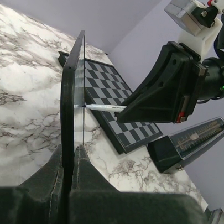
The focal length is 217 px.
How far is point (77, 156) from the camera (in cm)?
11.7
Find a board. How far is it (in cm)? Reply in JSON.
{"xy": [71, 94], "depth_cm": 9.9}
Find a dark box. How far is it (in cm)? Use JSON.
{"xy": [188, 143], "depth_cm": 56.9}
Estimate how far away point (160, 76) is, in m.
0.297
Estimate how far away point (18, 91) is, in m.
0.398
